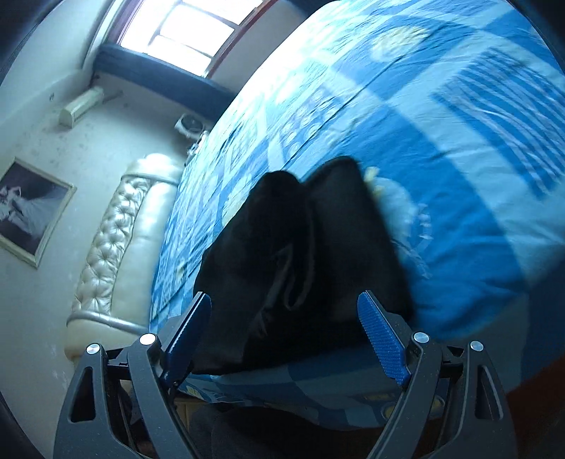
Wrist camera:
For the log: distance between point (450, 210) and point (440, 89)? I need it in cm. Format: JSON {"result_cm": 14.6}
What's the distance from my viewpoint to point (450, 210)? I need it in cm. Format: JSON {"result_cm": 12.5}
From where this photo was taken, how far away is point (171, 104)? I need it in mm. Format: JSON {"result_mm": 2357}
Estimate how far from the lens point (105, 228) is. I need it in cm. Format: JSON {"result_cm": 118.8}
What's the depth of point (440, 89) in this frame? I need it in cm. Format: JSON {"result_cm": 14.4}
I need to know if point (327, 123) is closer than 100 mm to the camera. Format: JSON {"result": false}
